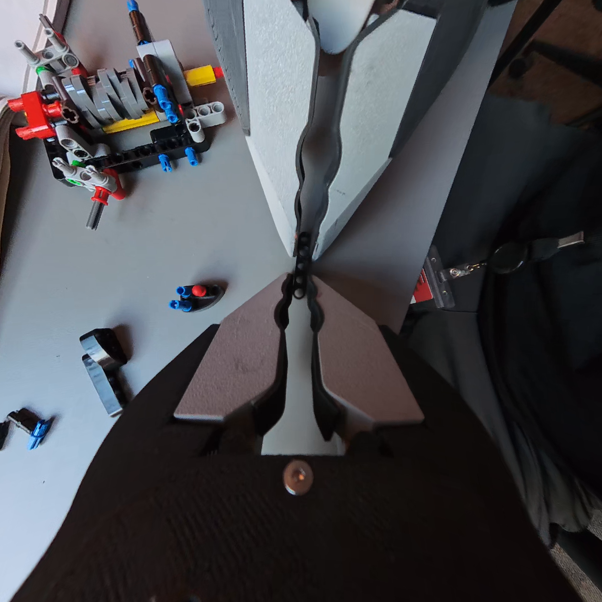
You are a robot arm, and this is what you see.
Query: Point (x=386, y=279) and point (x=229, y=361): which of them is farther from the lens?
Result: point (x=386, y=279)
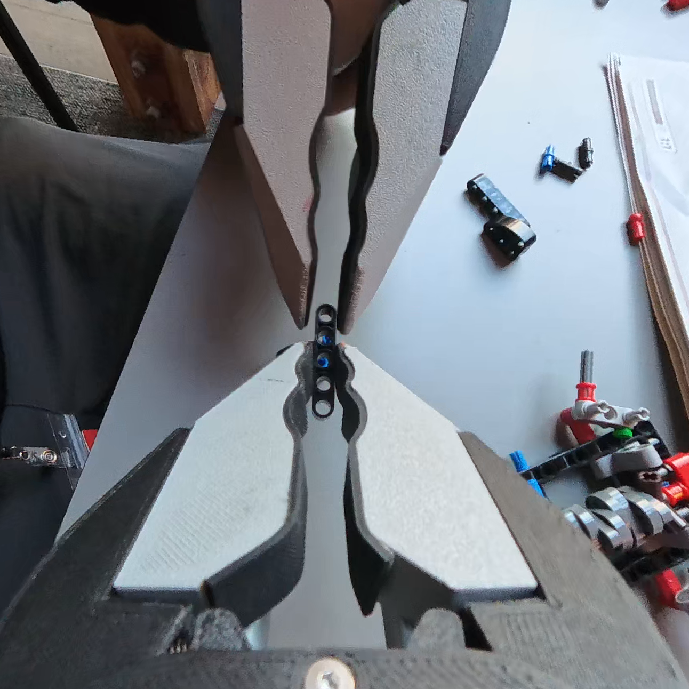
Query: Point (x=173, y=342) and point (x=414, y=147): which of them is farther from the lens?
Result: point (x=173, y=342)
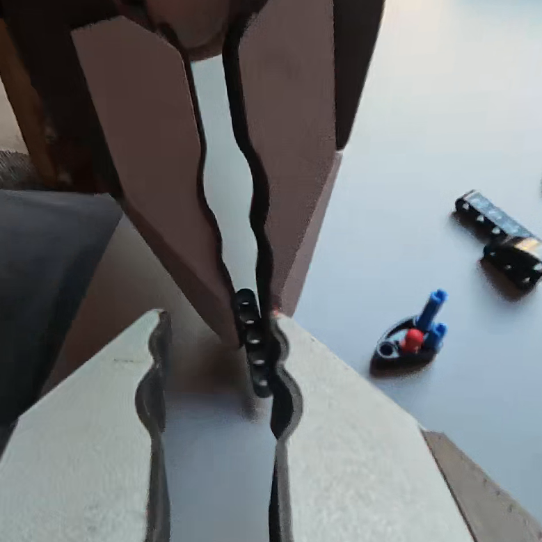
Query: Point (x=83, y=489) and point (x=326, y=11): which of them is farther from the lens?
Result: point (x=326, y=11)
